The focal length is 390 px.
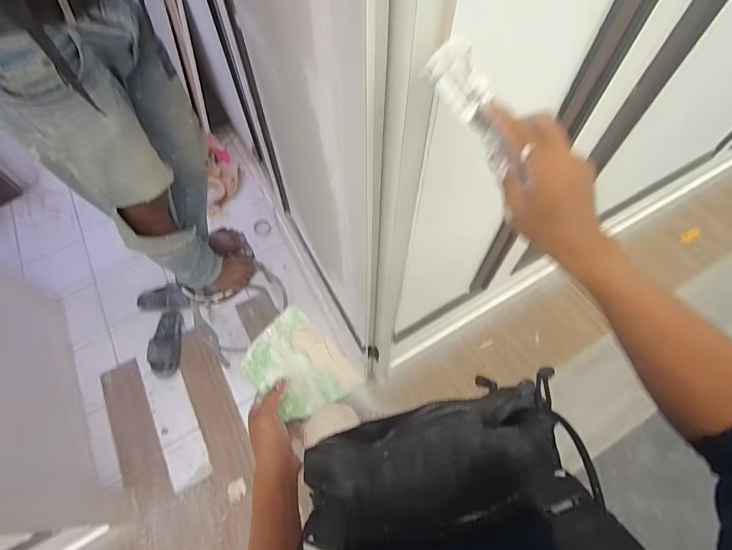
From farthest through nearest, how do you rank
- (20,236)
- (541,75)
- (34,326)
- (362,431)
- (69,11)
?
(20,236) → (34,326) → (541,75) → (69,11) → (362,431)

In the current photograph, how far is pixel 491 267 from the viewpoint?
1.19 metres

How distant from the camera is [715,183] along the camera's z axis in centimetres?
198.9

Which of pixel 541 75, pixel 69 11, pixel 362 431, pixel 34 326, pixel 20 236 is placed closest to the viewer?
pixel 362 431

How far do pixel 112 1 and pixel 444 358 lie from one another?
148.4cm

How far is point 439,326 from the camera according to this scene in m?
1.29

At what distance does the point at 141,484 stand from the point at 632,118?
182.4 cm

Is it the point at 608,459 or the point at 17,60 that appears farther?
the point at 608,459

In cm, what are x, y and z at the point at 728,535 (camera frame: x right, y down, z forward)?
(25.3, 18.2, 28.8)

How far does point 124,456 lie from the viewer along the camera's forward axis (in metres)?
1.43

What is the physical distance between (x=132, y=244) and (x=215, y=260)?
0.34m

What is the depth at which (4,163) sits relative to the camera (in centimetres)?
197.6

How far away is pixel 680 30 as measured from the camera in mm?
647

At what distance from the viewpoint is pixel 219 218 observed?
202.0 cm

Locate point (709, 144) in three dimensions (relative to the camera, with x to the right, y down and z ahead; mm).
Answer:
(1178, -450, 1401)

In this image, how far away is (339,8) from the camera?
1.233ft

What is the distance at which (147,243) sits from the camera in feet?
2.76

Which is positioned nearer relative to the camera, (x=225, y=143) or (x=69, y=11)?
(x=69, y=11)

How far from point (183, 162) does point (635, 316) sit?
870 mm

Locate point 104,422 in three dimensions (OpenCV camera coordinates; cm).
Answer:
(-105.9, 59.7, 150.7)

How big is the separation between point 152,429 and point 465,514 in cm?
153.6

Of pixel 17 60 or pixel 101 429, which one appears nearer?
pixel 17 60

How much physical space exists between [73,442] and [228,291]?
840mm
